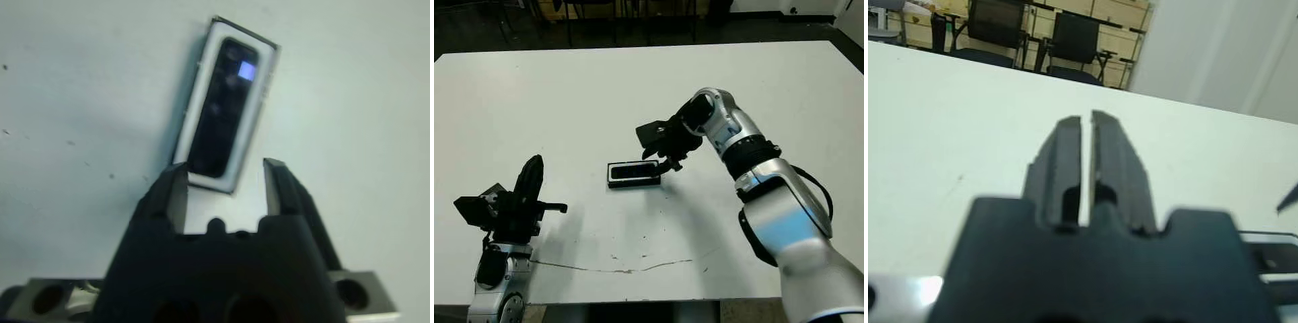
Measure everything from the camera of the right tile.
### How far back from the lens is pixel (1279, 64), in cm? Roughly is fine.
240 cm

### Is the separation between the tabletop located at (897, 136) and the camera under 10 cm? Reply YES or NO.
NO

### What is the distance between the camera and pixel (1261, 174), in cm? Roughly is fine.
41 cm

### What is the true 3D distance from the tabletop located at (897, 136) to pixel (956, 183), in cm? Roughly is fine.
9 cm

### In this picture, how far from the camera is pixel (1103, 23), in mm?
2446 mm

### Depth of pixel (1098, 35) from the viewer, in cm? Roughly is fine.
227 cm

